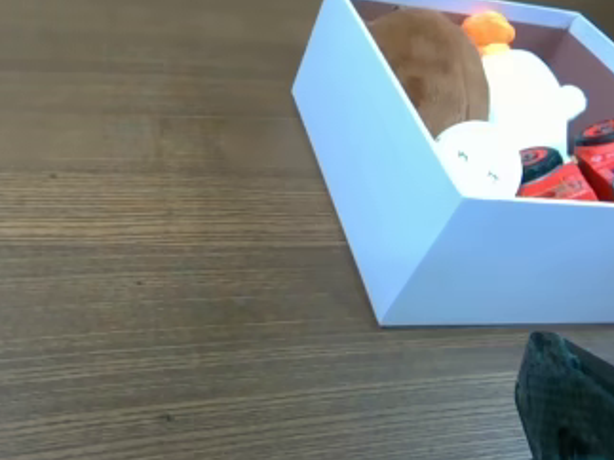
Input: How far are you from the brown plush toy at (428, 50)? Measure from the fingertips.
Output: Around 28.0 centimetres, I'd say.
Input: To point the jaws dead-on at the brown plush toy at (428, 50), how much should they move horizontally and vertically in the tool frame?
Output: The gripper should go 11.1 centimetres to the right and 3.0 centimetres down.
